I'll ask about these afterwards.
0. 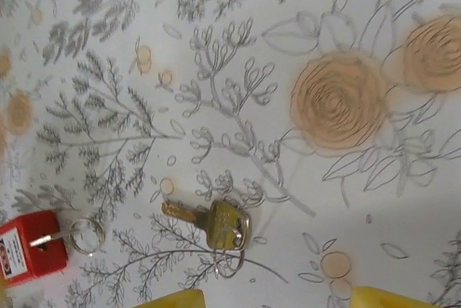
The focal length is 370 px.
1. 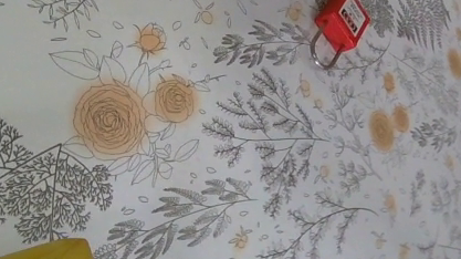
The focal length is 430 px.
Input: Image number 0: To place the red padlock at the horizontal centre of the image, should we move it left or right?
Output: Right.
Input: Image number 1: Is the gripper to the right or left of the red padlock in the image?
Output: Left.
